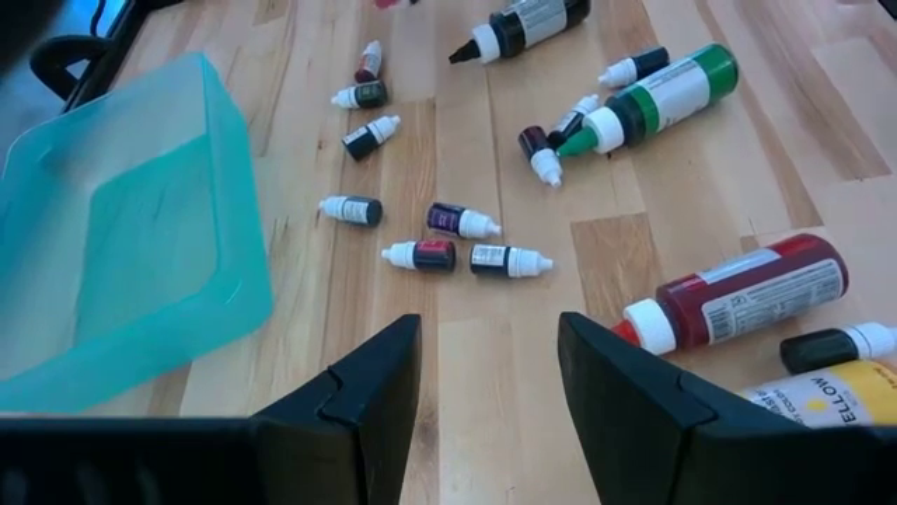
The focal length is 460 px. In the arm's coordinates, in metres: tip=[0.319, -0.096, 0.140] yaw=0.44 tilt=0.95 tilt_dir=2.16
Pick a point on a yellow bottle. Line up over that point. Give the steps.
Yellow bottle: at (843, 394)
Where the gripper would land: (535, 452)
Gap right in the image: about 0.127 m
Gap up in the image: about 0.009 m
Image right, in the arm's axes = (cos(yaw), sin(yaw)) = (cos(0.44), sin(0.44)) = (0.905, 0.426)
Image up, in the arm's axes = (-sin(yaw), cos(yaw)) = (-0.426, 0.905)
Move = gap right * image right + gap up * image up = 0.127 * (0.905, 0.426) + 0.009 * (-0.426, 0.905) = (0.111, 0.062) m
Goal = tip + move = (0.319, -0.096) + (0.111, 0.062) = (0.430, -0.034) m
Distance to move = sqrt(0.111^2 + 0.062^2) = 0.127 m
Lined up before moving (within 0.02 m)? 0.127 >= 0.02, so no
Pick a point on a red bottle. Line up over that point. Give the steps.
Red bottle: at (723, 302)
Where the gripper would land: (535, 452)
Gap right in the image: about 0.095 m
Gap up in the image: about 0.055 m
Image right, in the arm's axes = (cos(yaw), sin(yaw)) = (cos(0.44), sin(0.44)) = (0.905, 0.426)
Image up, in the arm's axes = (-sin(yaw), cos(yaw)) = (-0.426, 0.905)
Move = gap right * image right + gap up * image up = 0.095 * (0.905, 0.426) + 0.055 * (-0.426, 0.905) = (0.063, 0.090) m
Goal = tip + move = (0.319, -0.096) + (0.063, 0.090) = (0.382, -0.006) m
Distance to move = sqrt(0.063^2 + 0.090^2) = 0.110 m
Lined up before moving (within 0.02 m)? 0.110 >= 0.02, so no
